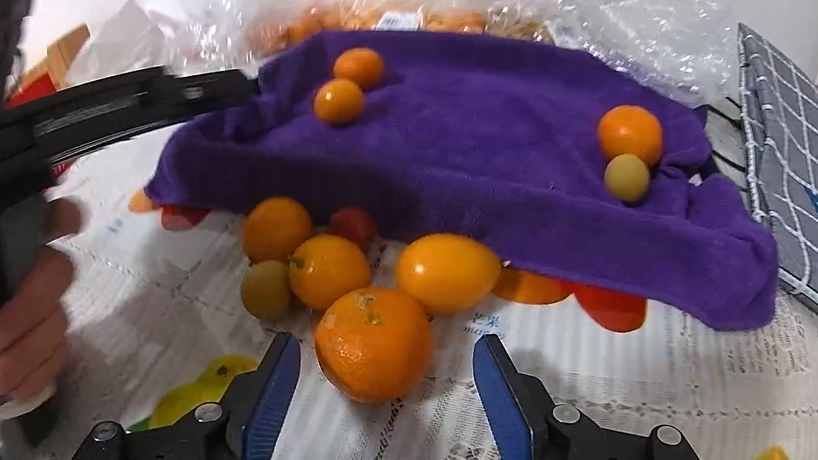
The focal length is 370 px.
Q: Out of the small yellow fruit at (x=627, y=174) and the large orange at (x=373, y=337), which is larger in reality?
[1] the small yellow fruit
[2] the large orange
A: [2] the large orange
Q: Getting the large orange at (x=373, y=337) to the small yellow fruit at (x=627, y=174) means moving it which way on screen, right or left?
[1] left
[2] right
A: [2] right
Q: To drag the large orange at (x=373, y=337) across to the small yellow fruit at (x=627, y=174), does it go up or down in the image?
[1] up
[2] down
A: [1] up
